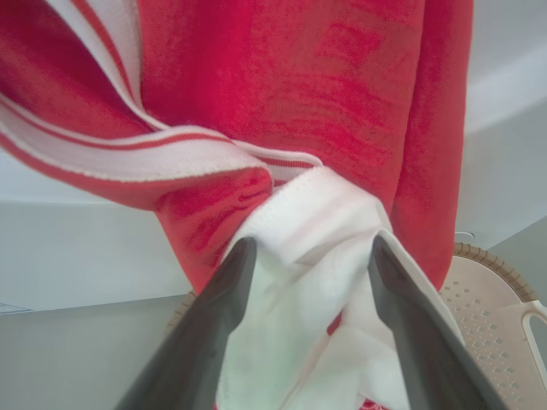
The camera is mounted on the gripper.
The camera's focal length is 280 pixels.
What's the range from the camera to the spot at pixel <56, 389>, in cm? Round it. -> 31 cm.
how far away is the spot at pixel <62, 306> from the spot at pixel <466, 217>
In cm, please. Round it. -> 46 cm.
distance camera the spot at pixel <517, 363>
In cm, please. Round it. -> 20 cm.
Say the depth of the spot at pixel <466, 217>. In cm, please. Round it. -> 23 cm.
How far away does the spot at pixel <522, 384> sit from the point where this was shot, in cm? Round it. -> 19 cm.
